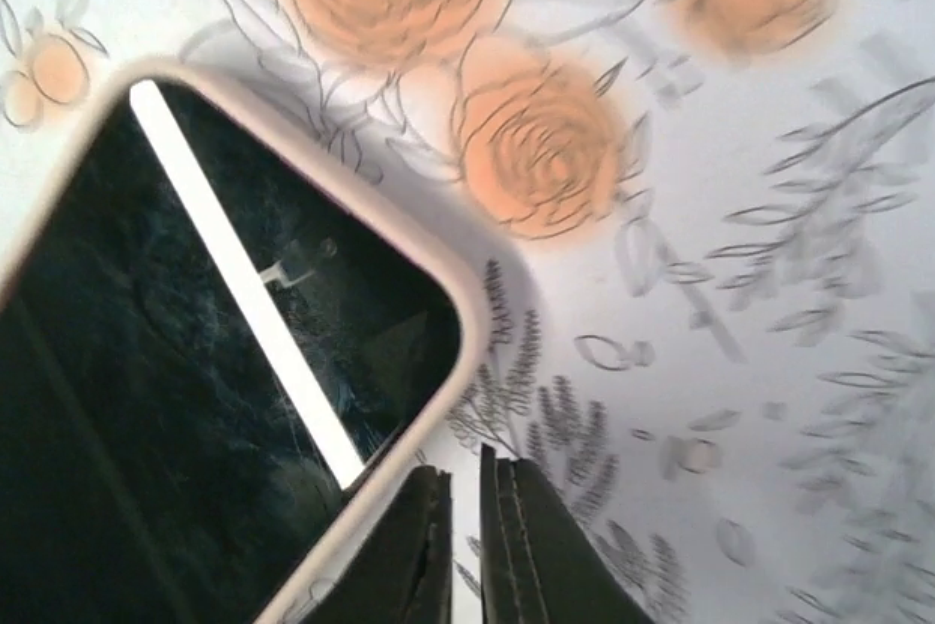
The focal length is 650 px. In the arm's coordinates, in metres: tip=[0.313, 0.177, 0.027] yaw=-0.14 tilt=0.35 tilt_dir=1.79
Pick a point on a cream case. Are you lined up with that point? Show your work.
Cream case: at (363, 466)
Going straight down, the gripper lands at: (492, 452)
Offset right in the image ≈ -0.019 m
Offset up in the image ≈ 0.001 m
Image right, in the arm's axes = (cos(yaw), sin(yaw)) = (cos(-0.14), sin(-0.14)) = (0.990, -0.140)
Image up, in the arm's axes = (-sin(yaw), cos(yaw)) = (0.140, 0.990)
Move = offset right × image right + offset up × image up = -0.019 × (0.990, -0.140) + 0.001 × (0.140, 0.990) = (-0.019, 0.004) m
New position = tip + move = (0.313, 0.177) + (-0.019, 0.004) = (0.294, 0.181) m
Distance to move = √((-0.019)² + 0.004²) = 0.019 m
Lined up (within 0.02 m)? 0.019 < 0.02, so yes
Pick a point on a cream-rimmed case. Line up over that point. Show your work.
Cream-rimmed case: at (226, 93)
Going straight down, the gripper lands at: (492, 452)
Offset right in the image ≈ -0.040 m
Offset up in the image ≈ 0.061 m
Image right, in the arm's axes = (cos(yaw), sin(yaw)) = (cos(-0.14), sin(-0.14)) = (0.990, -0.140)
Image up, in the arm's axes = (-sin(yaw), cos(yaw)) = (0.140, 0.990)
Move = offset right × image right + offset up × image up = -0.040 × (0.990, -0.140) + 0.061 × (0.140, 0.990) = (-0.031, 0.066) m
New position = tip + move = (0.313, 0.177) + (-0.031, 0.066) = (0.282, 0.243) m
Distance to move = √((-0.031)² + 0.066²) = 0.073 m
Lined up to begin with (within 0.02 m)? 0.073 ≥ 0.02, so no
